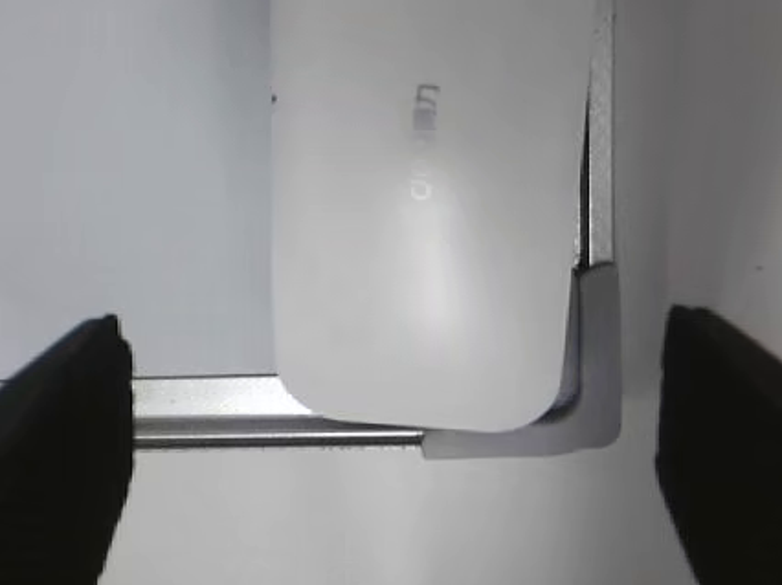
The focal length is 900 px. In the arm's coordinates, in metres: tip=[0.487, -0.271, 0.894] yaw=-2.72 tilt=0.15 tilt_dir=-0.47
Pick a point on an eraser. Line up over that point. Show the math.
Eraser: pixel (434, 88)
Going straight down, the gripper lands at: (416, 213)
Error right in the picture ≈ 0.004 m
Error up in the picture ≈ 0.026 m
Picture right, in the arm's axes = (cos(yaw), sin(yaw)) = (cos(-2.72), sin(-2.72)) = (-0.912, -0.409)
Picture up, in the arm's axes = (-sin(yaw), cos(yaw)) = (0.409, -0.912)
Move = error right · picture right + error up · picture up = 0.004 · (-0.912, -0.409) + 0.026 · (0.409, -0.912) = (0.007, -0.025) m
Target = tip + move = (0.487, -0.271) + (0.007, -0.025) = (0.494, -0.296) m
Distance to move = √(0.007² + (-0.025)²) = 0.026 m
Lined up already (within 0.02 m)? 0.026 ≥ 0.02, so no
